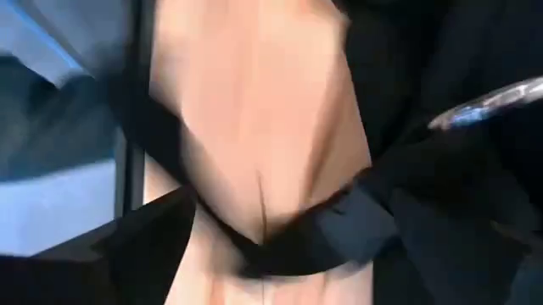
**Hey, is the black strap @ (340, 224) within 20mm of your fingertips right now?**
no

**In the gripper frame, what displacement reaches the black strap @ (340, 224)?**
26mm to the right / 29mm down / 24mm forward

